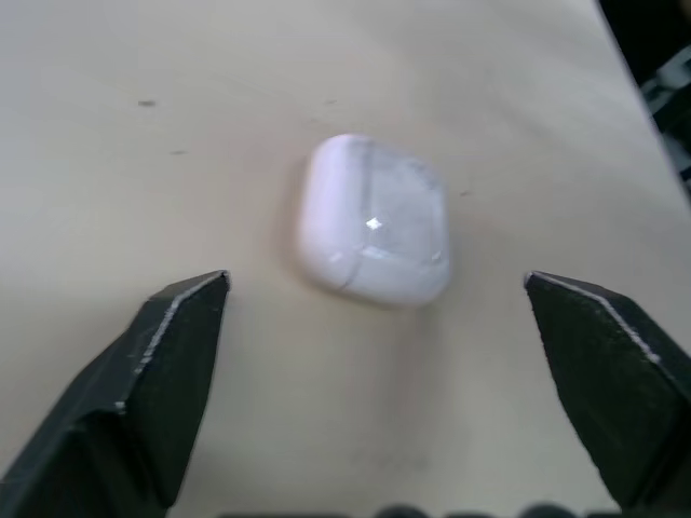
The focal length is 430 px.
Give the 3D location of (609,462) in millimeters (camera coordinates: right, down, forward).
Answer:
(44, 34, 71)

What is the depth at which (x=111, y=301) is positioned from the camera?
0.087 m

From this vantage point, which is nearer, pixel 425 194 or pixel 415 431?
pixel 415 431

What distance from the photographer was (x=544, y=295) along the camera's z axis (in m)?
0.091

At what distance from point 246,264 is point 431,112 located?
116 mm

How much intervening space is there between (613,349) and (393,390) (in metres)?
0.052

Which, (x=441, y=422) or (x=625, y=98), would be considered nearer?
(x=441, y=422)

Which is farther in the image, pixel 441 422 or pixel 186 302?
pixel 441 422

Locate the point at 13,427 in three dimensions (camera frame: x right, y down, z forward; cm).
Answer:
(-5.6, 2.8, 7.0)

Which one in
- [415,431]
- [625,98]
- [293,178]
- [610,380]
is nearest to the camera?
[610,380]

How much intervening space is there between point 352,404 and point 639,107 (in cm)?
31.3

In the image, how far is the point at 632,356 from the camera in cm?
6.6

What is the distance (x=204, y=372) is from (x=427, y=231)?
7.1 cm

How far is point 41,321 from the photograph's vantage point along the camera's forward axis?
8.0cm

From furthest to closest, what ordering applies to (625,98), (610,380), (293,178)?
(625,98) → (293,178) → (610,380)

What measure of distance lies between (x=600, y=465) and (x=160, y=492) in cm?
7.3

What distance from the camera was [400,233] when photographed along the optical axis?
0.386 feet

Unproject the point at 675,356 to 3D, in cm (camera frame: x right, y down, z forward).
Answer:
(4.9, 1.5, 6.3)

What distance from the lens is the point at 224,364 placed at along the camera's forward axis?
9.0 centimetres

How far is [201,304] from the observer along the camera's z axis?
8.0 centimetres

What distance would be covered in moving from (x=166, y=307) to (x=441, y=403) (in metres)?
0.071

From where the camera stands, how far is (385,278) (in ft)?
0.364

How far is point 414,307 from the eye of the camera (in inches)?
4.75
